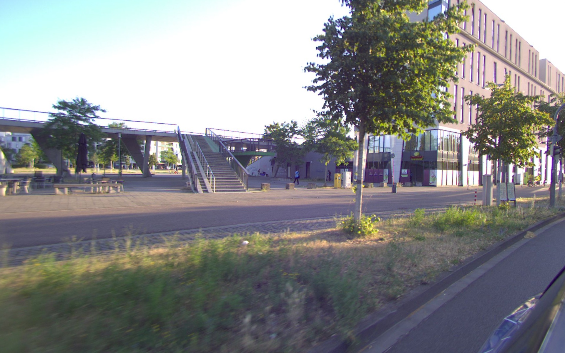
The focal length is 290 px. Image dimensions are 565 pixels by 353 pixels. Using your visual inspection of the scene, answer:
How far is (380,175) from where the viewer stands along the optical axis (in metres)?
42.0

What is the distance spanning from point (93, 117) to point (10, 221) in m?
31.6

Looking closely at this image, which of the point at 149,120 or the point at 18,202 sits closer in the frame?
the point at 18,202

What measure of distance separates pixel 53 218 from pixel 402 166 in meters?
38.3

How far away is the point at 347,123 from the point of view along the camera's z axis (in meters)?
7.12

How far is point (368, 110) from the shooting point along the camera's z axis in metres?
6.62

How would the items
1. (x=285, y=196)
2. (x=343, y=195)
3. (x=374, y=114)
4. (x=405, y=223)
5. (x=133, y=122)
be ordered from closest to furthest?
(x=374, y=114), (x=405, y=223), (x=285, y=196), (x=343, y=195), (x=133, y=122)

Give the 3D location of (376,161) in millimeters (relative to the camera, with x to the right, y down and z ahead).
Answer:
(14292, -1581, 42545)

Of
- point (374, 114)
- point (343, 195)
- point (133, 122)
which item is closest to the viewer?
point (374, 114)

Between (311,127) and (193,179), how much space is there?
13.6m

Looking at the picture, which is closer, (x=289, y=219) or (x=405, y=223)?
(x=405, y=223)

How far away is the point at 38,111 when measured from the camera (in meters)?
32.4

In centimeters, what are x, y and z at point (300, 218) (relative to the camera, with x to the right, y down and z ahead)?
(73, 151, 1011)

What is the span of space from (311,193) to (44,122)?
31.9 m

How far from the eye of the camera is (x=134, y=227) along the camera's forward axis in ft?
26.4

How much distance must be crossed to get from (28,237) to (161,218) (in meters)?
3.31

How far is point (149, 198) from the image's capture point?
1416 centimetres

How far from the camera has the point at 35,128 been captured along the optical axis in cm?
3390

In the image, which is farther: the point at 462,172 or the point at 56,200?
the point at 462,172

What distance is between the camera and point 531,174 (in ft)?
172

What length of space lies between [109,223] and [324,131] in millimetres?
23014

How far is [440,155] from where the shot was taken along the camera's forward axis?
116 feet

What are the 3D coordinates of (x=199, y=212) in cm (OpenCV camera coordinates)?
(-294, 140, 1090)
